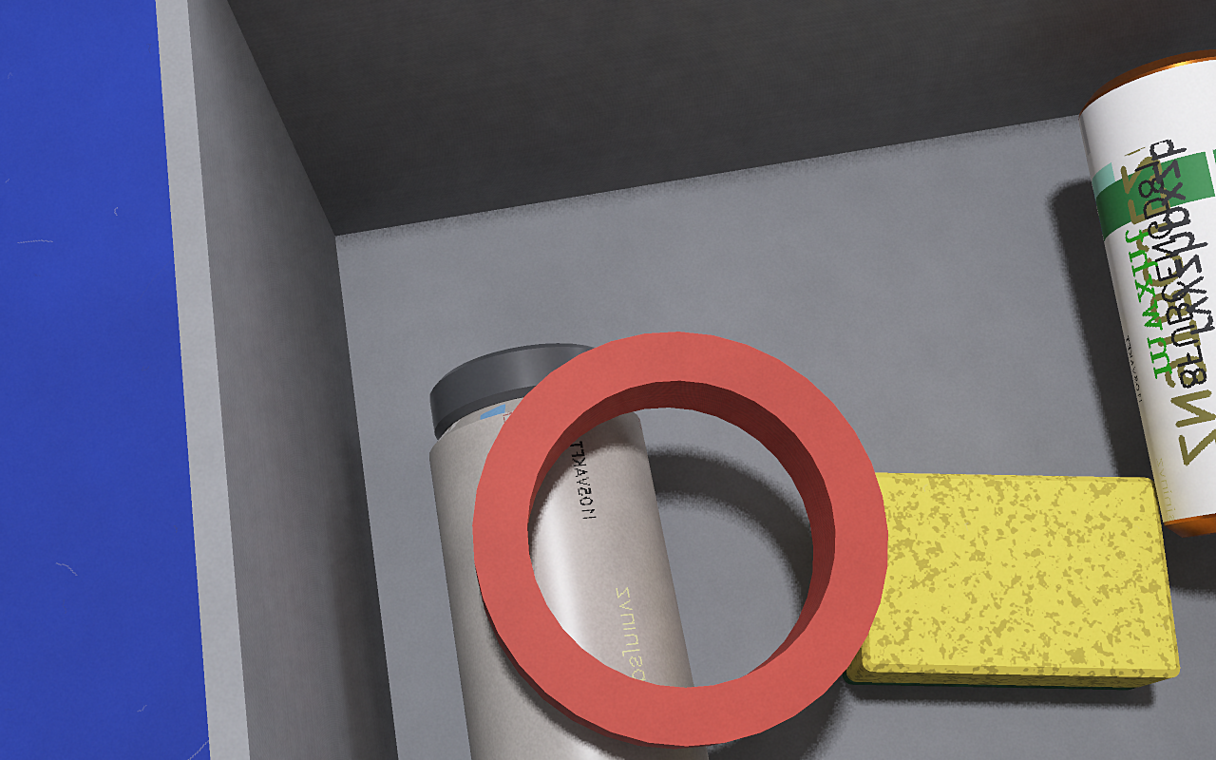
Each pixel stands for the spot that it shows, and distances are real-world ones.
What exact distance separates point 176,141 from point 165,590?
0.19 meters

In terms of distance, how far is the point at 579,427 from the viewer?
1.077 ft

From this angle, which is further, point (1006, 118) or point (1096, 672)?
point (1006, 118)

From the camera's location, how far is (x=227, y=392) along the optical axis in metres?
0.24

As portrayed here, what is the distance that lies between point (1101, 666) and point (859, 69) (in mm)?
191

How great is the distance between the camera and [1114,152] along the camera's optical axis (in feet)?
1.20

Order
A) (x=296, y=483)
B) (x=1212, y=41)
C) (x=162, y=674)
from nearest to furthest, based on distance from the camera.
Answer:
(x=296, y=483) < (x=162, y=674) < (x=1212, y=41)

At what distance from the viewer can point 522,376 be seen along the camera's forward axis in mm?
350

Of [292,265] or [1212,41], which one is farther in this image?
[1212,41]

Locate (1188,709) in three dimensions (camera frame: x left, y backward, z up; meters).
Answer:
(-0.175, -0.378, -0.099)

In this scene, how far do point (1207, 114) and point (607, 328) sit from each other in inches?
7.47

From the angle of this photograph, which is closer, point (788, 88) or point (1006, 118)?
point (788, 88)

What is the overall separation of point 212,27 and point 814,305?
0.712ft

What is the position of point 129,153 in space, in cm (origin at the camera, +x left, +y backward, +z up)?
(17.0, -44.7, 8.0)

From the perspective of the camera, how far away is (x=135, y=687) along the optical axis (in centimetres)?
38.3

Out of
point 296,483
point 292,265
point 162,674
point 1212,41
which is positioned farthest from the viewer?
point 1212,41

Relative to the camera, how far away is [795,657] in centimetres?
30.0

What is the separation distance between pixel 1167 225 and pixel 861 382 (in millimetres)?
105

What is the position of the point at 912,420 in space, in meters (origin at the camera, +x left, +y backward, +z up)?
(-0.099, -0.409, -0.013)

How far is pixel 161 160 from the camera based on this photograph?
44.6 centimetres

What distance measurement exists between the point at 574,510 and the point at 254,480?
10.5 centimetres

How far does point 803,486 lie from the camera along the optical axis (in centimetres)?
33.2

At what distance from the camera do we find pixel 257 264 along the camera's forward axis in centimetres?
29.2
